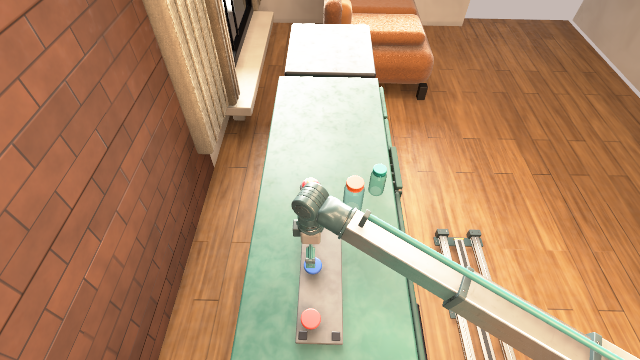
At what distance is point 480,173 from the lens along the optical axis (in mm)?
2597

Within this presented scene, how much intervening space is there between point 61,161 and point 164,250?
839 millimetres

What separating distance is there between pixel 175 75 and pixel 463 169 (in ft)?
6.663

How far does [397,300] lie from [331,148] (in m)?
0.657

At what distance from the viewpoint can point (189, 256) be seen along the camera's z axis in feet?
7.024

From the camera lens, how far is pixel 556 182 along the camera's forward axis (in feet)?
8.357

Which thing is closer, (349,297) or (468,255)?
(349,297)

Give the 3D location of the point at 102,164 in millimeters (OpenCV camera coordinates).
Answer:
(-793, -56, 1288)

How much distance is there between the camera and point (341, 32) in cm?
219.5

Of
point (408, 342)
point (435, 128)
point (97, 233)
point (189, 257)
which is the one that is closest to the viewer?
point (408, 342)

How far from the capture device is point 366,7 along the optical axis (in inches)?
122.45

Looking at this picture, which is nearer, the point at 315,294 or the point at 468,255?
the point at 315,294

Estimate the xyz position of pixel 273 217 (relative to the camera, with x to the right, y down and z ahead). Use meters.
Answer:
(-0.161, 0.130, 1.224)

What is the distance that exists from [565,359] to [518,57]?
3.710 meters

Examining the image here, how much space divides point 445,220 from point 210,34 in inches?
73.86

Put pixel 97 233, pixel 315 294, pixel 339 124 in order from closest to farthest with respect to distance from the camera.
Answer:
pixel 315 294 → pixel 97 233 → pixel 339 124

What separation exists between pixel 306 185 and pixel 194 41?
4.748 feet

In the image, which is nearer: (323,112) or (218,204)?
(323,112)

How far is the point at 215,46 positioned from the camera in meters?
2.230

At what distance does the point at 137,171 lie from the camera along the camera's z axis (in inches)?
60.32

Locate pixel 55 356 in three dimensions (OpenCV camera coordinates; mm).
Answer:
(-809, 540, 1081)

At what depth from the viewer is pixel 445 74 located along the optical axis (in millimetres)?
3427

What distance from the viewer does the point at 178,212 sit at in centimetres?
197.9
